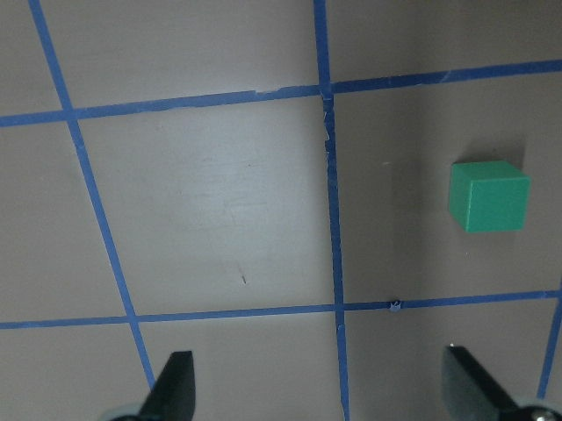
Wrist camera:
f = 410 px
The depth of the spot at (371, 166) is thirty-nine centimetres.
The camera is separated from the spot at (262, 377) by fifty centimetres.
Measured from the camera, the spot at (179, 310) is forty-seven centimetres away.
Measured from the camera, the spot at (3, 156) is forty centimetres away.
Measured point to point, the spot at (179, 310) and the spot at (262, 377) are fourteen centimetres apart.
